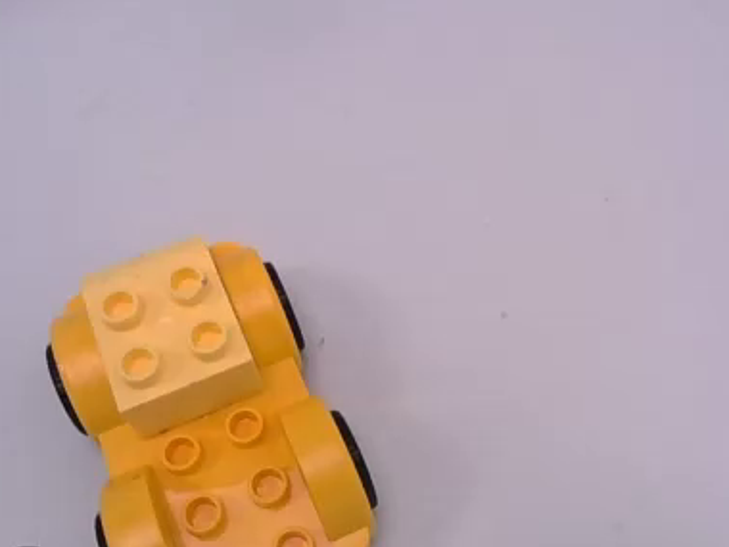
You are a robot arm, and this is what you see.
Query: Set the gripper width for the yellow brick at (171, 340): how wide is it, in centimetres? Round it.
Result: Around 3 cm, I'd say.
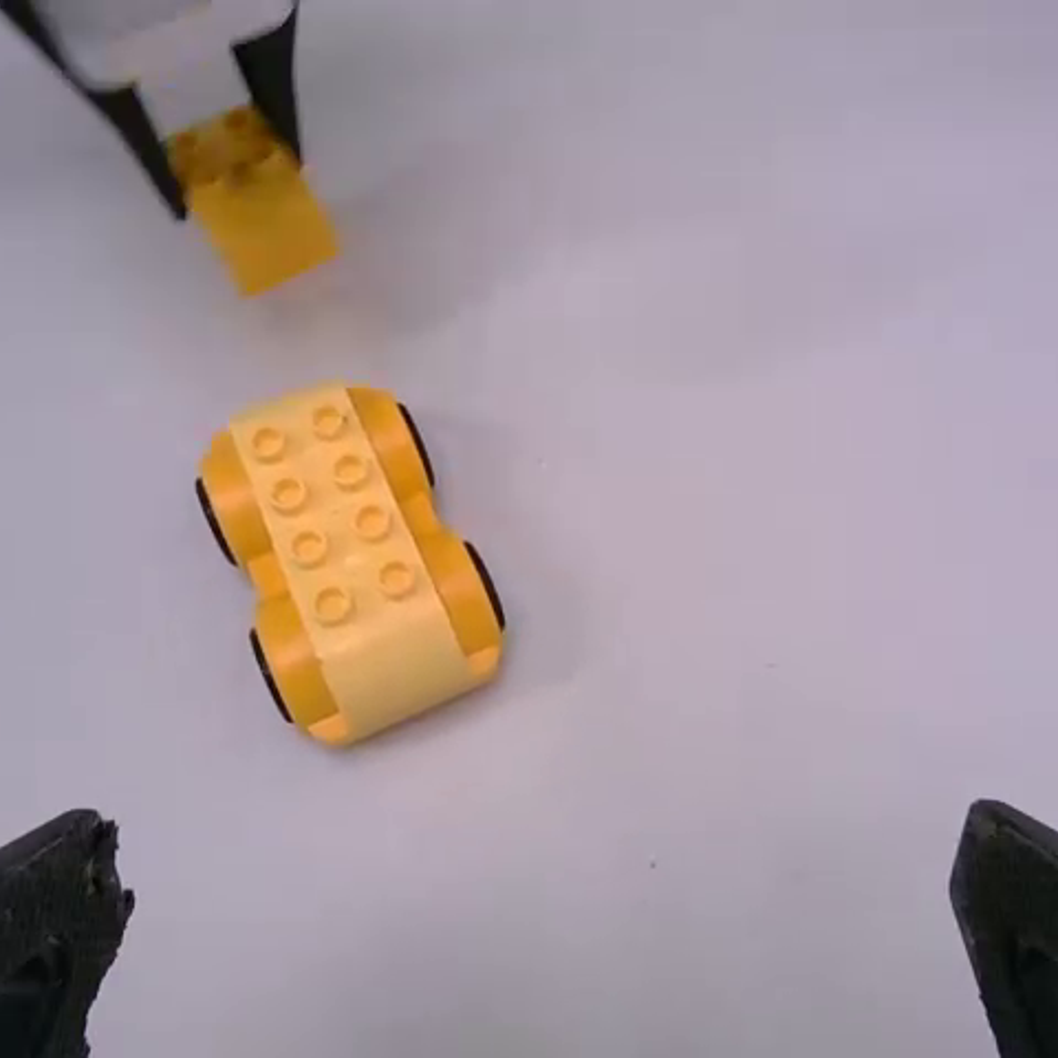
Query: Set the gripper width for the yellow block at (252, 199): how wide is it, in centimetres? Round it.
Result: Around 3 cm, I'd say.
